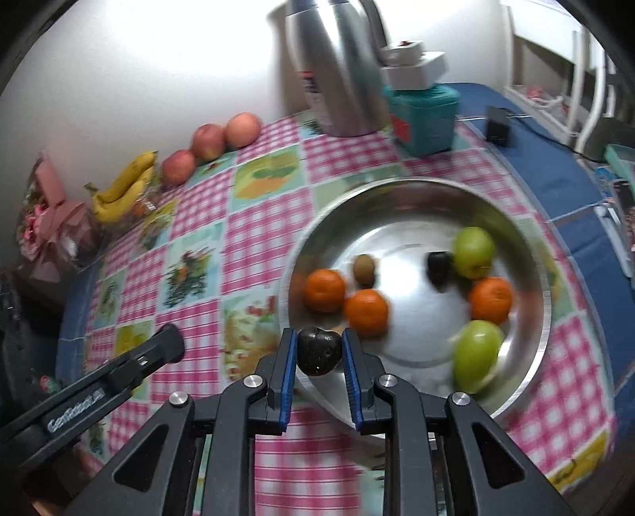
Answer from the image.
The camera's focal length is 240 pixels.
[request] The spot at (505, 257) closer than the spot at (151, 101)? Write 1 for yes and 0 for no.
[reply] 1
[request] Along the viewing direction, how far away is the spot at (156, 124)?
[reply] 36.1 centimetres.
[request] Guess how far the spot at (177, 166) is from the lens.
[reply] 38.4 centimetres.
